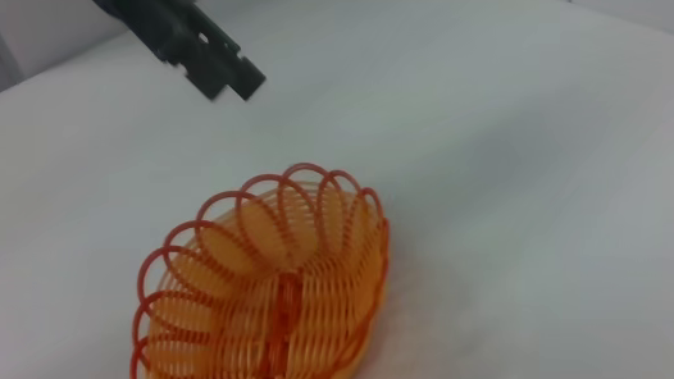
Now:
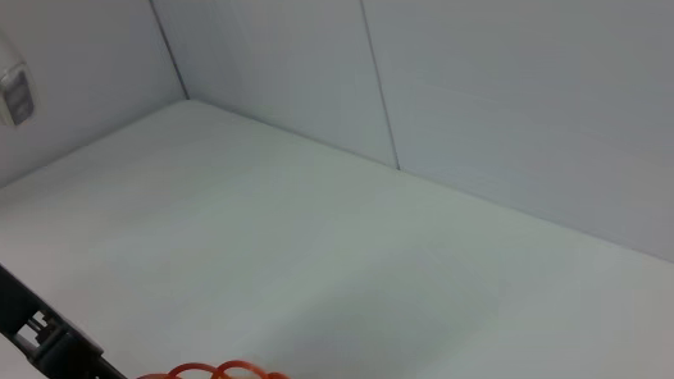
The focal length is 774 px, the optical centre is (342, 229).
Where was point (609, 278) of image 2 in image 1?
out of view
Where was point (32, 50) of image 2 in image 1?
out of view
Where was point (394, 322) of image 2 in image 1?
[562, 147]
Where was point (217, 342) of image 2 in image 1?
[375, 160]
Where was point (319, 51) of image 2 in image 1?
out of view
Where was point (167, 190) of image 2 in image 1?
[320, 20]
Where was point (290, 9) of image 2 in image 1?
out of view
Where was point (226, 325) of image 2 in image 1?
[384, 145]
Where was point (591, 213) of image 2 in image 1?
out of view
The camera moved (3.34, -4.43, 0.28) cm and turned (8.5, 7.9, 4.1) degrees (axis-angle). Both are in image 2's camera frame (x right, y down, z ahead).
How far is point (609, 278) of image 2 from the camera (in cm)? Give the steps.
Same point in image 1: out of view, so can't triangulate
Depth by eye ~ 48.1 cm
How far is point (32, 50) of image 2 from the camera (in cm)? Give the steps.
Same point in image 1: out of view, so can't triangulate
Depth by eye ~ 83.0 cm
